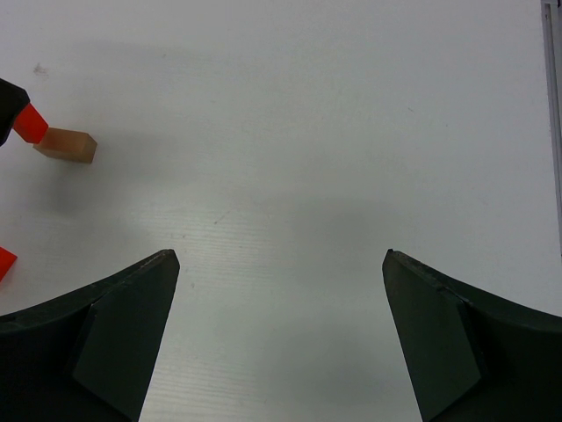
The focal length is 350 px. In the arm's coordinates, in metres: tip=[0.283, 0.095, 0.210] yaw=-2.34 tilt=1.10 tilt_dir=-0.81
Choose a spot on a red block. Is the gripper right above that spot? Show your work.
Red block: at (30, 125)
Where the gripper would land: (265, 280)
Offset right in the picture ≈ -0.220 m
Offset up in the picture ≈ 0.137 m
Picture right, in the arm's axes = (cos(yaw), sin(yaw)) = (cos(-2.34), sin(-2.34)) = (-0.696, -0.718)
Picture up, in the arm's axes = (-sin(yaw), cos(yaw)) = (0.718, -0.696)
Move = offset right * picture right + offset up * picture up = -0.220 * (-0.696, -0.718) + 0.137 * (0.718, -0.696) = (0.251, 0.063) m
Goal = tip + move = (0.283, 0.095) + (0.251, 0.063) = (0.534, 0.158) m
Length of the move = sqrt(0.251^2 + 0.063^2) = 0.259 m
Lined up (within 0.02 m)? 0.259 >= 0.02, so no
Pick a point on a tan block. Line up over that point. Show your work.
Tan block: at (61, 144)
Where the gripper would land: (265, 280)
Offset right in the picture ≈ -0.208 m
Offset up in the picture ≈ 0.133 m
Picture right, in the arm's axes = (cos(yaw), sin(yaw)) = (cos(-2.34), sin(-2.34)) = (-0.696, -0.718)
Picture up, in the arm's axes = (-sin(yaw), cos(yaw)) = (0.718, -0.696)
Move = offset right * picture right + offset up * picture up = -0.208 * (-0.696, -0.718) + 0.133 * (0.718, -0.696) = (0.240, 0.057) m
Goal = tip + move = (0.283, 0.095) + (0.240, 0.057) = (0.523, 0.152) m
Length of the move = sqrt(0.240^2 + 0.057^2) = 0.247 m
Lined up already (within 0.02 m)? 0.247 >= 0.02, so no
